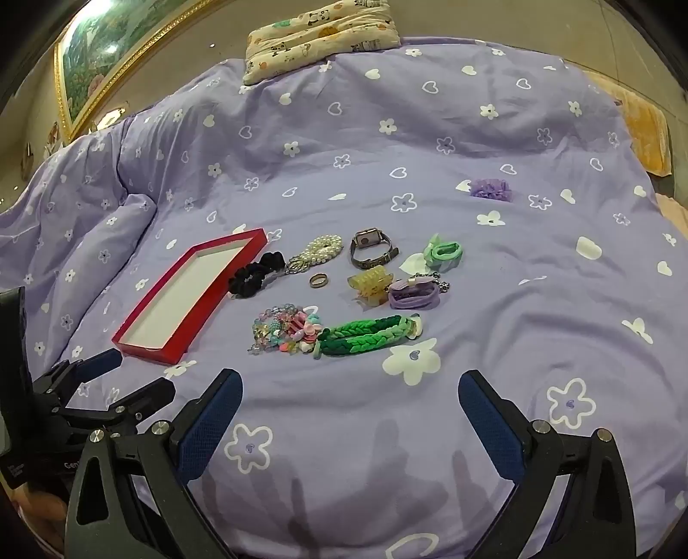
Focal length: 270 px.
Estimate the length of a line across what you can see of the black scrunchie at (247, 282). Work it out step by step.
True span ≈ 8.8 cm
Opposite edges: (232, 294), (279, 252)
Span in the image = √((279 - 232)² + (294 - 252)²) = 63 px
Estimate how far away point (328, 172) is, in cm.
57.0
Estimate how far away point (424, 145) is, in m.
0.515
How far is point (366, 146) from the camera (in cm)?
55.7
